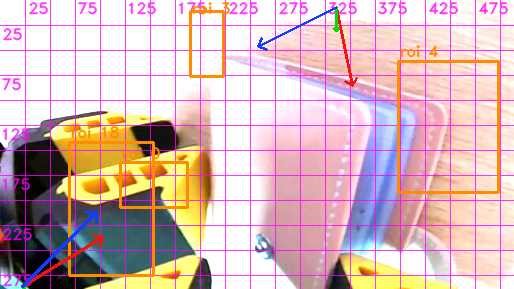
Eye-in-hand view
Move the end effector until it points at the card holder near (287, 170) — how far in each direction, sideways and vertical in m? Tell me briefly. Approximately 0.004 m right and 0.028 m up.
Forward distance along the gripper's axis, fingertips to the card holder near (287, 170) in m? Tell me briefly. The card holder near (287, 170): 0.013 m.
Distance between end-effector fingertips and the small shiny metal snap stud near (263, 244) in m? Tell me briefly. I'd put it at 0.010 m.
